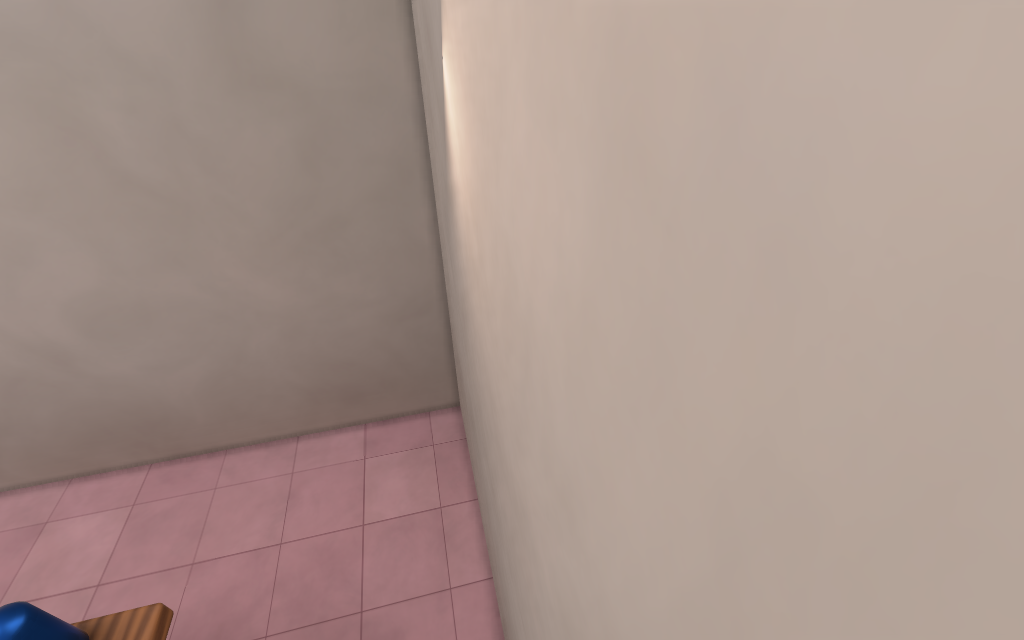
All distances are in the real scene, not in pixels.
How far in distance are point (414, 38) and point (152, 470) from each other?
189.0 centimetres

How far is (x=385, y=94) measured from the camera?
1156mm

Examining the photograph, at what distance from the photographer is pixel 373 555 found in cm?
150.4

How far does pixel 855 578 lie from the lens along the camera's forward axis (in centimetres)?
8.0

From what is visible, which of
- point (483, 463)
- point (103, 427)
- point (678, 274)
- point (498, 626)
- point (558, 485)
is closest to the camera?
point (678, 274)

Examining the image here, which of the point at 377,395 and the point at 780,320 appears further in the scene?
the point at 377,395

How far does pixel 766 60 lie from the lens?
3.23 inches

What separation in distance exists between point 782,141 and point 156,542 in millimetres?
2115

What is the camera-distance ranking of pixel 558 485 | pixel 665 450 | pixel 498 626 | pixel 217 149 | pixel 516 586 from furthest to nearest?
1. pixel 498 626
2. pixel 217 149
3. pixel 516 586
4. pixel 558 485
5. pixel 665 450

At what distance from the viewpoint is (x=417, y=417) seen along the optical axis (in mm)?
1954

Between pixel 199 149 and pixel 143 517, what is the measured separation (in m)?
1.371

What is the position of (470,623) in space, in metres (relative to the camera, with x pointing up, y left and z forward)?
(-0.934, 0.128, 1.350)

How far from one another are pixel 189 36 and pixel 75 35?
220mm

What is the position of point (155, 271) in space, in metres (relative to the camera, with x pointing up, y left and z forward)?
(0.144, 1.059, 1.302)

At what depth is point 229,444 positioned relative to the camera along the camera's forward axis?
1813 millimetres

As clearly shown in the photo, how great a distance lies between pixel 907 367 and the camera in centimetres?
6.6

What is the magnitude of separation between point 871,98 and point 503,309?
359 millimetres

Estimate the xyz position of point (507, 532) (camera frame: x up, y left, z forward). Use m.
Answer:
(-0.348, 0.007, 0.718)

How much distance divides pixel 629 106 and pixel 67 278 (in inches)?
67.92

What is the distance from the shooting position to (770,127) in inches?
3.28

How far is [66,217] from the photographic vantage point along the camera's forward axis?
1.160m

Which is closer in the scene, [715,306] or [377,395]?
[715,306]

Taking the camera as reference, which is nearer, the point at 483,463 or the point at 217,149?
the point at 483,463
